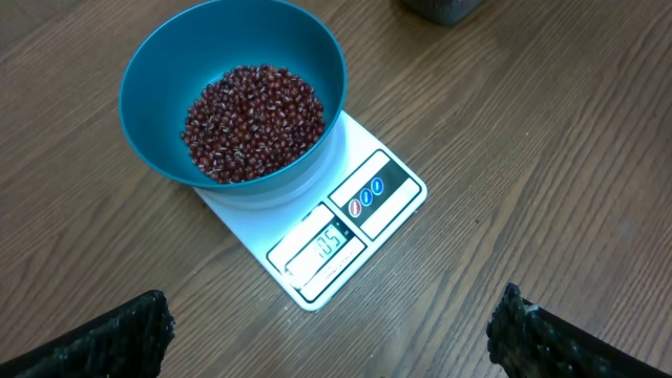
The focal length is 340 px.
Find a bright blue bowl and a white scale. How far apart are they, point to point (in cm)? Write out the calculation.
Bright blue bowl: pixel (229, 33), depth ≈ 29.7 cm
White scale: pixel (313, 226), depth ≈ 29.3 cm
Offset in the image plane ≈ 18.4 cm
Depth offset = 29.7 − 29.3 = 0.4 cm
Total distance = √(offset in the image plane² + depth offset²) = √(18.4² + 0.4²) = 18.4 cm
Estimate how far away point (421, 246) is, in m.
0.30
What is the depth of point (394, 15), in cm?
40.1
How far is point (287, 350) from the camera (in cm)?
27.6
